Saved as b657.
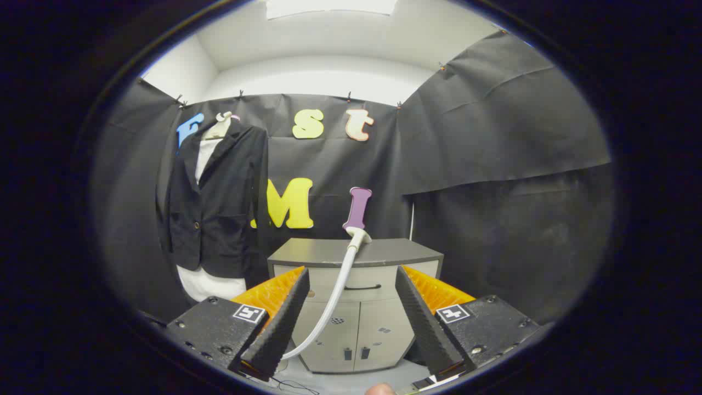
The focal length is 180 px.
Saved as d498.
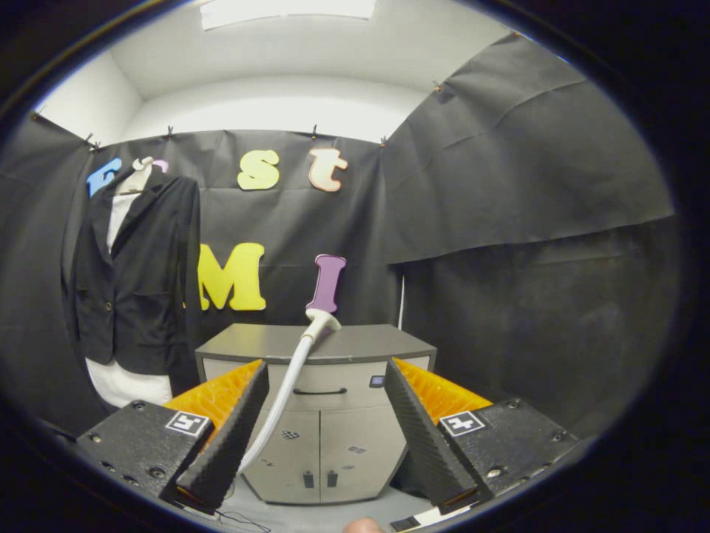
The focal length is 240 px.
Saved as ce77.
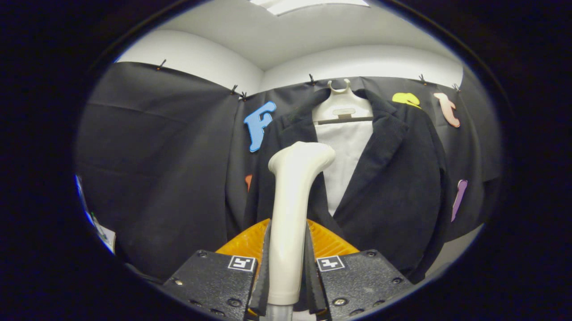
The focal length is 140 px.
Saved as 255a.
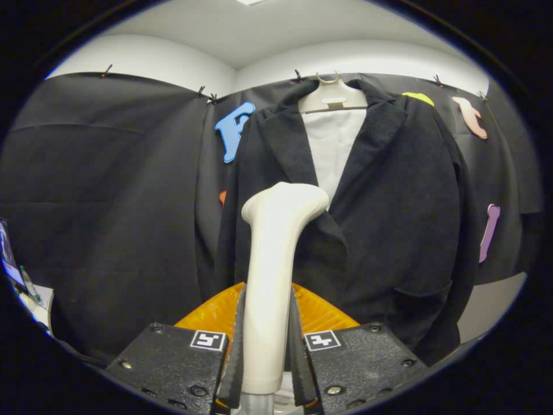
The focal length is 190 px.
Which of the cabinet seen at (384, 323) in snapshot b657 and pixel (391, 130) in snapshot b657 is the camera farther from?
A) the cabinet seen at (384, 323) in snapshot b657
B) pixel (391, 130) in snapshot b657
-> B
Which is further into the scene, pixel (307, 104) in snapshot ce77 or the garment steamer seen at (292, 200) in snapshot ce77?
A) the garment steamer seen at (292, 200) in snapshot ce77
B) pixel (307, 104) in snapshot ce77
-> B
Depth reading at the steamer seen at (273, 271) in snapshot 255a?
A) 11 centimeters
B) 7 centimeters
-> A
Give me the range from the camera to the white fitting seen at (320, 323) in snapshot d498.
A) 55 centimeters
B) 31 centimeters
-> A
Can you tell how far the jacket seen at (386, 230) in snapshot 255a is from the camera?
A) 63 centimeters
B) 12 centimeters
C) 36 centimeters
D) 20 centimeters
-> D
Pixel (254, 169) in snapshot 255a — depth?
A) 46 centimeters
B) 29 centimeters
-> B
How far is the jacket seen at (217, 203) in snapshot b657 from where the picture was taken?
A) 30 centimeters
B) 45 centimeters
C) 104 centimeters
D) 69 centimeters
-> B
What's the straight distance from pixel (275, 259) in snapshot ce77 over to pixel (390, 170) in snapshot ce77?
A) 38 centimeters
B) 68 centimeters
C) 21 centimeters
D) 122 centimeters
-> C
